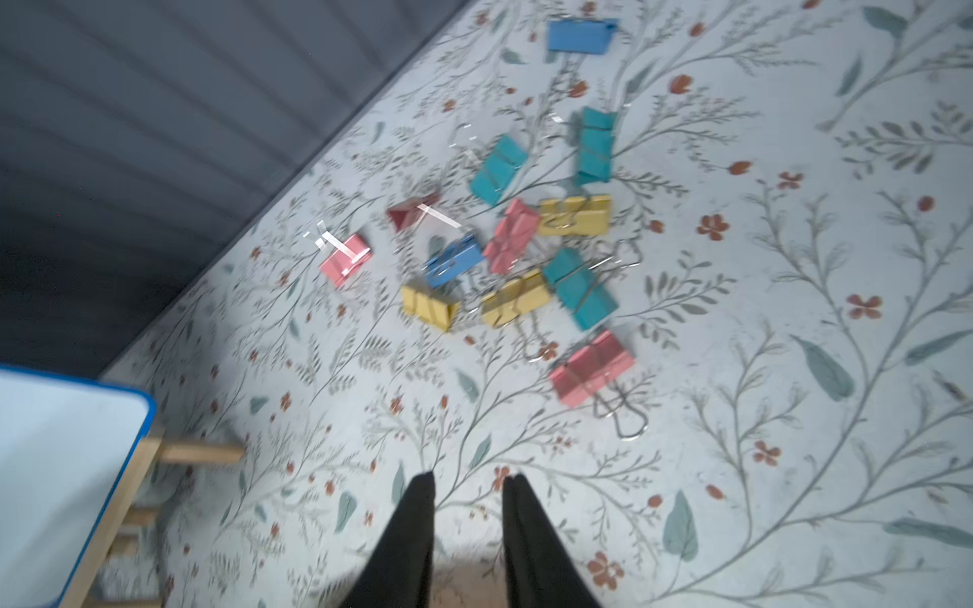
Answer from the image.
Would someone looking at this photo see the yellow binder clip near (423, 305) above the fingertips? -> Yes.
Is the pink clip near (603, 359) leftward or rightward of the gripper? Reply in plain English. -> The pink clip near (603, 359) lies to the gripper's right.
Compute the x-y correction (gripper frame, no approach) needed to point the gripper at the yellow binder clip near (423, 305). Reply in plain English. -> The sideways and vertical offset from the gripper's axis to the yellow binder clip near (423, 305) is 4.2 cm left and 4.6 cm down.
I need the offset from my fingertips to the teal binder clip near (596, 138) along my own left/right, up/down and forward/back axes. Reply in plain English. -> Relative to the jaws and in their own frame, the teal binder clip near (596, 138) is 9.1 cm right, 7.4 cm up and 21.5 cm forward.
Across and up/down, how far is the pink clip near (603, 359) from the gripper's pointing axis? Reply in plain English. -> The sideways and vertical offset from the gripper's axis to the pink clip near (603, 359) is 8.2 cm right and 4.2 cm down.
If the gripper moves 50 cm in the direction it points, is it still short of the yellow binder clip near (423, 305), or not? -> no
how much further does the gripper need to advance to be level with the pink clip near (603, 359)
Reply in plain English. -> Measured along the approach axis, the fingertips are short of the pink clip near (603, 359) by 11.6 cm.
